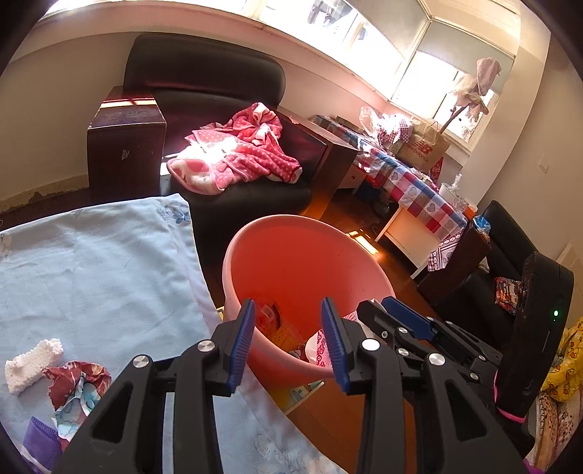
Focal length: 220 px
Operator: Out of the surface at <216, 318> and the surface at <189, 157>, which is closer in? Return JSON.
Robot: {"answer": "surface at <216, 318>"}
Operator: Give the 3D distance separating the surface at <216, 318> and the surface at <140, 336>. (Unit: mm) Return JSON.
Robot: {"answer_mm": 84}
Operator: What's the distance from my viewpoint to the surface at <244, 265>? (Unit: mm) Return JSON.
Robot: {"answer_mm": 282}
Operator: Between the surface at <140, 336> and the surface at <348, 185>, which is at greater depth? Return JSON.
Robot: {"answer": "surface at <348, 185>"}
